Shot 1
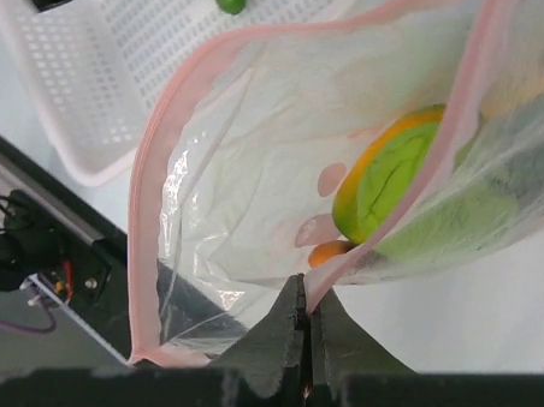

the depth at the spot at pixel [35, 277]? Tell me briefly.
Its depth is about 27.4 inches.
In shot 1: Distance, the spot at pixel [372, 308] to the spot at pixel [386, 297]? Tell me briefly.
About 0.8 inches apart.
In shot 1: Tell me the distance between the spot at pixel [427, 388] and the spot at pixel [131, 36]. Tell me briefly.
Around 22.8 inches, point to point.
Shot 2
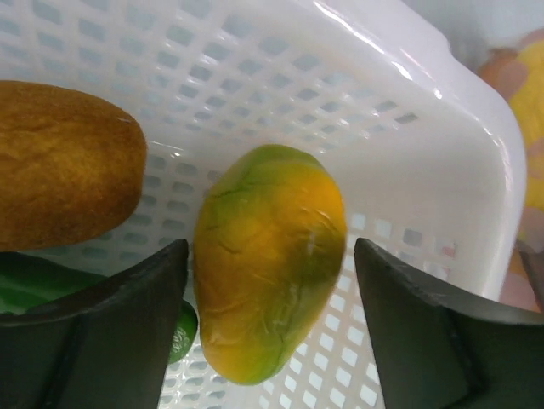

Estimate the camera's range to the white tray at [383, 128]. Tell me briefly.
Estimated at 4.8 inches.
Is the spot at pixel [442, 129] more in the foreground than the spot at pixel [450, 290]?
No.
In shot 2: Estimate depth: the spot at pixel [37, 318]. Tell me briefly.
Depth: 2.5 inches.
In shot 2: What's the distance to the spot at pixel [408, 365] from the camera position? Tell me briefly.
Around 3.5 inches.
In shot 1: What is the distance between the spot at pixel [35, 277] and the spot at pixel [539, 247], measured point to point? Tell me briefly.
Somewhere around 25.5 inches.
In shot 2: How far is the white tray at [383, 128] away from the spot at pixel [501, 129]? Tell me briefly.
1.5 inches or so.
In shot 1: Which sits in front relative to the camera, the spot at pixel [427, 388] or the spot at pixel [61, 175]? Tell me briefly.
The spot at pixel [427, 388] is closer to the camera.
